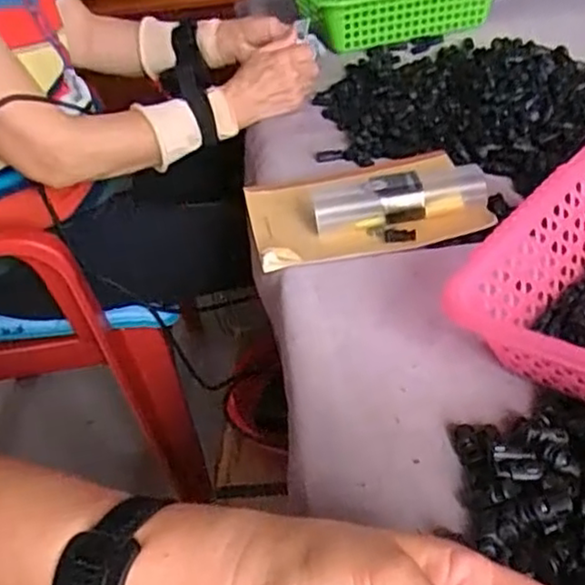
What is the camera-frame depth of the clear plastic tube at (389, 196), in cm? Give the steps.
Edge pixels: (312, 213), (487, 180)
Actual span parallel to the image plane ≈ 16.1 cm
Span in the image = √((487 - 312)² + (213 - 180)²) = 178 px
Focal length ≈ 670 px
Distance from the camera = focal length · actual span / span in the image = 670 · 16.1 / 178 = 60.6 cm
